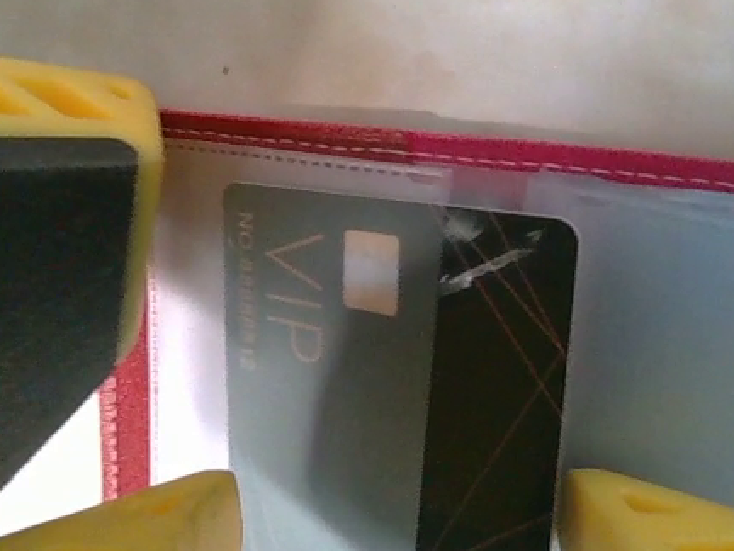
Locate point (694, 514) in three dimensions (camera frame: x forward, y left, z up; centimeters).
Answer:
(7.5, -3.7, -2.7)

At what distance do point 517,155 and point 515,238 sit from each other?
11mm

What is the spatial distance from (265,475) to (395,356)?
3.6 cm

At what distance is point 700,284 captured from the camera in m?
0.085

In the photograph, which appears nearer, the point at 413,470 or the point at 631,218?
the point at 631,218

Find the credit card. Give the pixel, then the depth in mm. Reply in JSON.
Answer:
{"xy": [396, 398], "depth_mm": 105}

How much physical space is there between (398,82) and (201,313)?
0.053 metres

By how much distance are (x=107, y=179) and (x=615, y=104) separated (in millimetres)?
61

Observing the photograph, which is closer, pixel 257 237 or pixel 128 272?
pixel 128 272

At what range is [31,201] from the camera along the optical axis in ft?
0.202

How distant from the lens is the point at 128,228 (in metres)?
0.078

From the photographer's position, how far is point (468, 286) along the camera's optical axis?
0.095 m

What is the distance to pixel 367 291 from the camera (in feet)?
0.335

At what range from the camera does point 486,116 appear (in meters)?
0.090

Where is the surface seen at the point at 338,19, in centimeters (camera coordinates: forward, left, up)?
(9.5, 0.4, 3.7)

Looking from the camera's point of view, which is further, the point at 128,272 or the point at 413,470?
the point at 413,470

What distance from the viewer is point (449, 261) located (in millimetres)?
95

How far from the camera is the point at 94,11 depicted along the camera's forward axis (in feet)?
0.367
